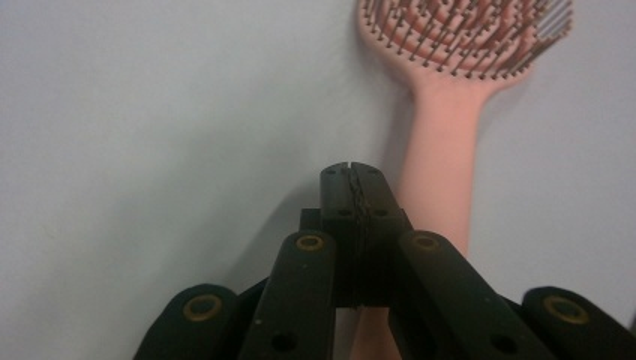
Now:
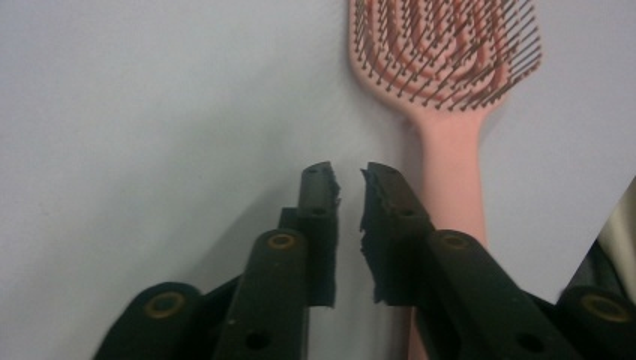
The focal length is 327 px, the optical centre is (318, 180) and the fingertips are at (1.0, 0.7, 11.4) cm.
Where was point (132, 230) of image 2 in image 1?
[143, 248]
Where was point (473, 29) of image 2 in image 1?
out of view
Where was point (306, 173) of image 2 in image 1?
[324, 174]
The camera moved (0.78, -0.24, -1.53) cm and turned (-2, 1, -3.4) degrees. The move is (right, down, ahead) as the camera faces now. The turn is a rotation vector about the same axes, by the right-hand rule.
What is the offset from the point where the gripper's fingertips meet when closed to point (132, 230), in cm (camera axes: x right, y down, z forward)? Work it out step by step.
Match in image 1: (143, 248)
Lens distortion: small
With the camera's turn undone = (143, 248) rotated by (2, -1, 3.4) degrees = (133, 226)
Disparity in y = 226 - 230 = -4 px, too small to triangulate
Estimated depth ~ 12.9 cm
Right of the camera = (x - centre x) * depth / focal length = (132 - 318) * 12.9 / 327 = -7.3 cm
Down from the camera = (y - centre y) * depth / focal length = (230 - 180) * 12.9 / 327 = 2.0 cm
From the fingertips = (right, down, depth) - fingertips = (-7.3, 2.0, 12.9) - (1.0, 0.7, 11.4) = (-8.3, 1.3, 1.5) cm
Is that point where the fingertips would close? no
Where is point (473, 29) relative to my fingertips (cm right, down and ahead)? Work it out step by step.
Match in image 1: out of view, so can't triangulate
Estimated depth ~ 14.2 cm
Right of the camera = (x - centre x) * depth / focal length = (473 - 318) * 14.2 / 327 = 6.7 cm
Down from the camera = (y - centre y) * depth / focal length = (29 - 180) * 14.2 / 327 = -6.6 cm
From the fingertips = (right, down, depth) - fingertips = (6.7, -6.6, 14.2) - (1.0, 0.7, 11.4) = (5.7, -7.3, 2.8) cm
Is that point where the fingertips would close? no
